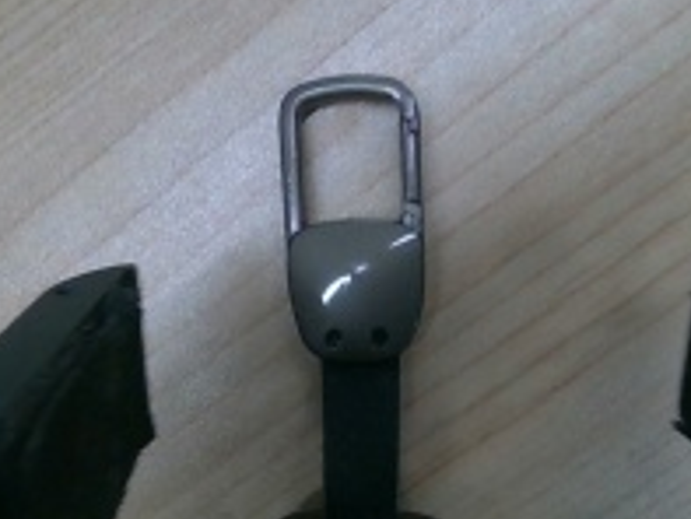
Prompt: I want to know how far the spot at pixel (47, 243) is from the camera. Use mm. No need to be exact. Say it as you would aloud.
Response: one hundred twenty-six millimetres

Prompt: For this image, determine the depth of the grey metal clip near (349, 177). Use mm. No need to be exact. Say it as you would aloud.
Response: one hundred twenty-one millimetres

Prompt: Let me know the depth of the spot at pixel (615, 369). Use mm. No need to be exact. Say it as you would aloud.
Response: one hundred twenty-one millimetres

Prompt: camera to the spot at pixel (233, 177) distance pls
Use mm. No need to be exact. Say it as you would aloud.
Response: one hundred twenty-three millimetres

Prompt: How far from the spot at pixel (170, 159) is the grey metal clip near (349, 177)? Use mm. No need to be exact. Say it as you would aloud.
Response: twenty-nine millimetres

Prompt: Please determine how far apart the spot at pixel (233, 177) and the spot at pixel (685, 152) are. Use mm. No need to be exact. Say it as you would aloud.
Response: seventy millimetres

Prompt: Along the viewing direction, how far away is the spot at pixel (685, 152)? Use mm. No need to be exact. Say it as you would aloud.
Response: one hundred seventeen millimetres

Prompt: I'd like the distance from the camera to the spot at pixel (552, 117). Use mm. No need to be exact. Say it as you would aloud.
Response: one hundred eighteen millimetres

